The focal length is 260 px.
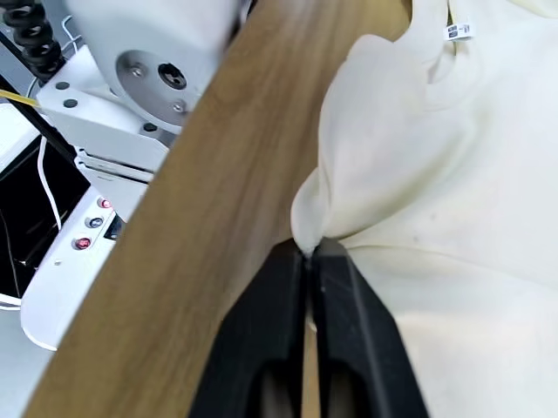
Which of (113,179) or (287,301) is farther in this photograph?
(113,179)

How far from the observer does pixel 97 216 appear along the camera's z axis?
0.648 metres

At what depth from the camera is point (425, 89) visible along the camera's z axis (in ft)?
0.534

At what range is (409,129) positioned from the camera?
0.136m

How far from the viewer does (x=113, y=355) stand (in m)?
0.072

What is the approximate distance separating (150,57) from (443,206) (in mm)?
190

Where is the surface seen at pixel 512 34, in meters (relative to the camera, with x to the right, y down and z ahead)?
(0.184, -0.155, 0.208)

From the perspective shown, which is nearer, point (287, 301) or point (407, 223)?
point (287, 301)

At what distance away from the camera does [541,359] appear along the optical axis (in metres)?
0.121

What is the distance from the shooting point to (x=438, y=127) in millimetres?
144

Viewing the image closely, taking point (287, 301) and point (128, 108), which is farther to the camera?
point (128, 108)

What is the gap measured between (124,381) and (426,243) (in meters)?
0.121

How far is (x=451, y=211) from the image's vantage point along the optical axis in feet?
0.410

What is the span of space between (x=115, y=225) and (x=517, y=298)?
737mm

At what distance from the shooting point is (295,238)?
9.6 cm

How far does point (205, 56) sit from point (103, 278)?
0.461ft

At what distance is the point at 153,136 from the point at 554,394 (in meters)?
0.292

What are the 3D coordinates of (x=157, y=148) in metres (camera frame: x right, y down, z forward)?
(-0.109, -0.065, 0.225)

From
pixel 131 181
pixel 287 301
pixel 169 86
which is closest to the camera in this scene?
pixel 287 301

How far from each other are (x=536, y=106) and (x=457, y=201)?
4.66 inches

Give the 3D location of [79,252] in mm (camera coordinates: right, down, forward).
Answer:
(-472, 64, 608)

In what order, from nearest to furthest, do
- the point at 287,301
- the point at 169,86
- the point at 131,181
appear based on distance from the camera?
the point at 287,301 < the point at 169,86 < the point at 131,181

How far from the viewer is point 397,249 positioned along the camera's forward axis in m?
0.114
